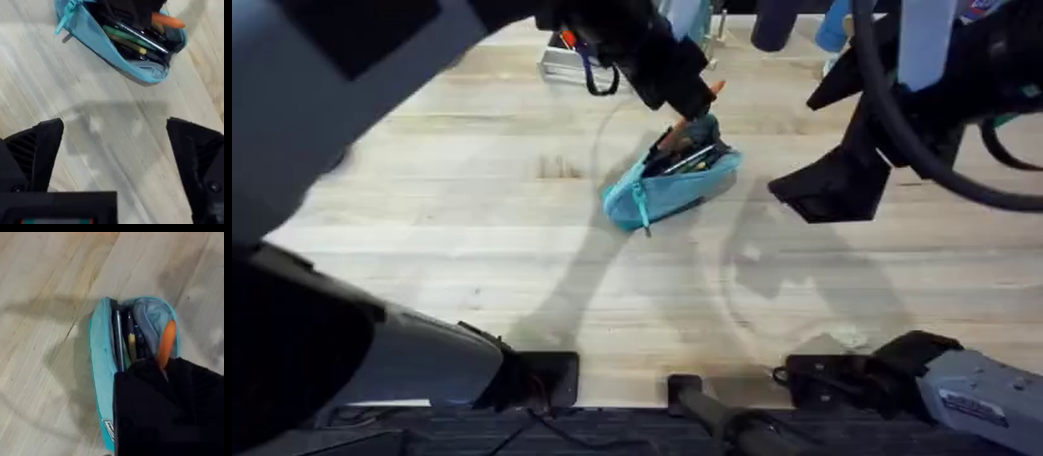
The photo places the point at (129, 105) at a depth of 44.4 centimetres.
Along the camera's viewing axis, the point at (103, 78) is 43.4 centimetres out.
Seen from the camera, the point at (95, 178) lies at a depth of 45.4 centimetres.
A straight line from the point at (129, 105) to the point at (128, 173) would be 13.7 centimetres long.
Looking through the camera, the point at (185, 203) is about 47.6 centimetres away.
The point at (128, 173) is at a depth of 45.8 centimetres.
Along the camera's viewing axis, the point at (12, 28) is 41.2 centimetres out.
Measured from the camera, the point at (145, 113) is 44.8 centimetres away.
